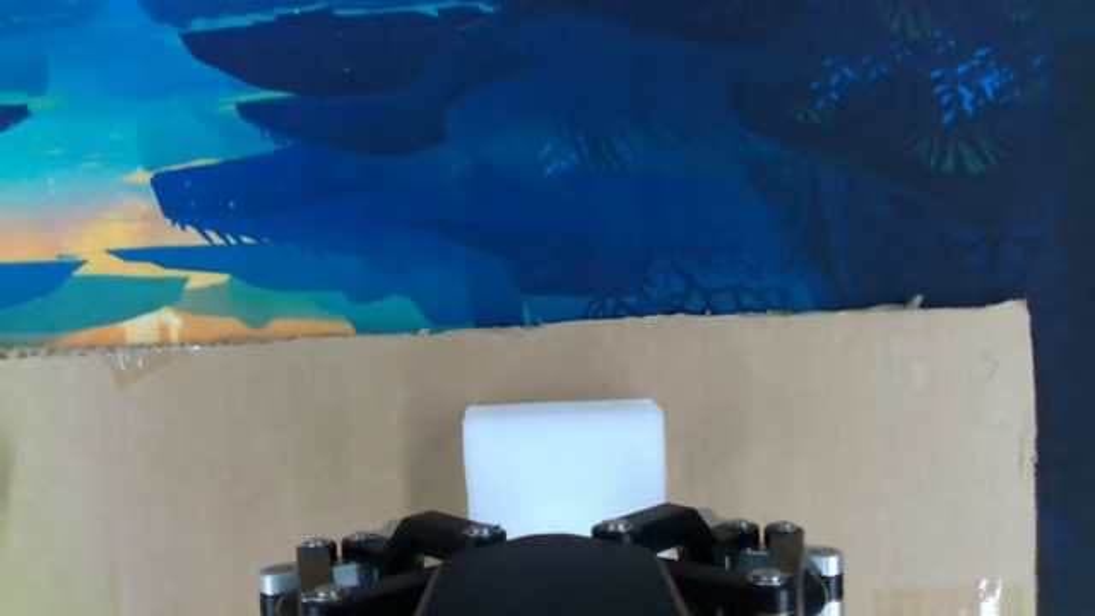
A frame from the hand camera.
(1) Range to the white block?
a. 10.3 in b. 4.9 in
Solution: a
